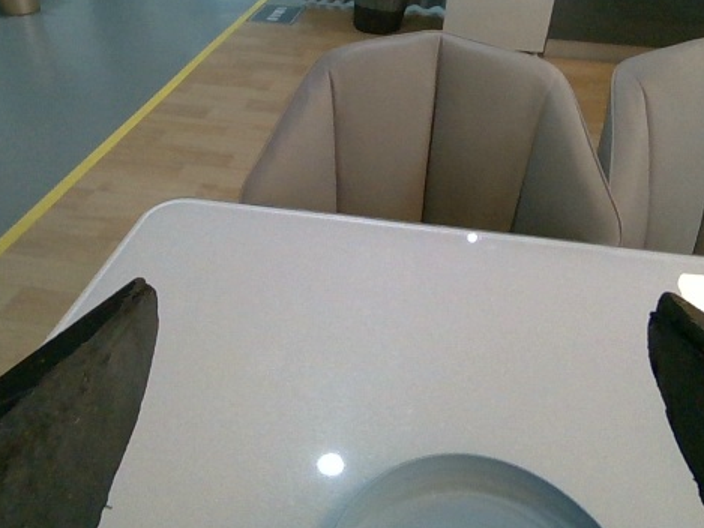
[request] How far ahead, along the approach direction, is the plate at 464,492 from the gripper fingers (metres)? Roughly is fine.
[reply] 0.18
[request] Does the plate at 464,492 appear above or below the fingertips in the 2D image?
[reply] below
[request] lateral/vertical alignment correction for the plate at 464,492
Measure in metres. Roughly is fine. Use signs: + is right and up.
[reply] [0.08, -0.34]
